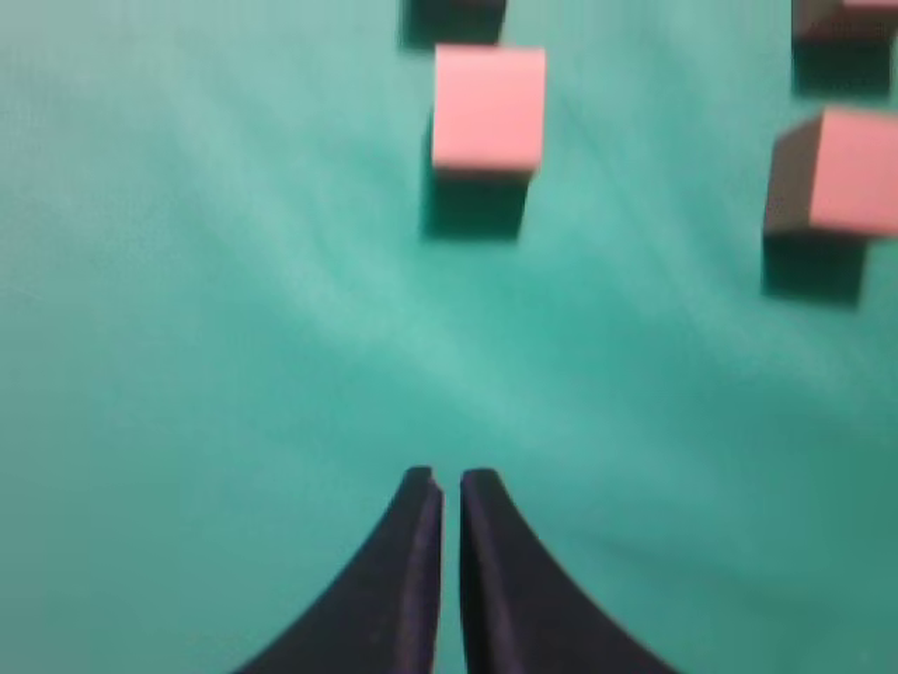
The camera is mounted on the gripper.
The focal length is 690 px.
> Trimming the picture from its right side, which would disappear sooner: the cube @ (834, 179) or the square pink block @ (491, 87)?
The cube
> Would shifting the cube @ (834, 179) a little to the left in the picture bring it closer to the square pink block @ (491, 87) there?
Yes
